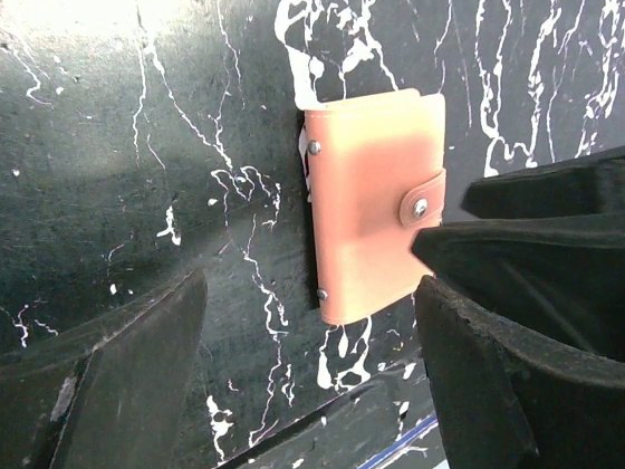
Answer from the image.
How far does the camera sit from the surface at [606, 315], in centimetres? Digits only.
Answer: 13
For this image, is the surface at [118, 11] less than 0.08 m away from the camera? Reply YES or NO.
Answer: NO
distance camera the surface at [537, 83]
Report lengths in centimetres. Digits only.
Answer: 29
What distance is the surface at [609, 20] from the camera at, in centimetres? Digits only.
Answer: 32
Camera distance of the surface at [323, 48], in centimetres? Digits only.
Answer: 19
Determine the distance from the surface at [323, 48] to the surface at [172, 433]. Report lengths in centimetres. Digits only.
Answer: 16
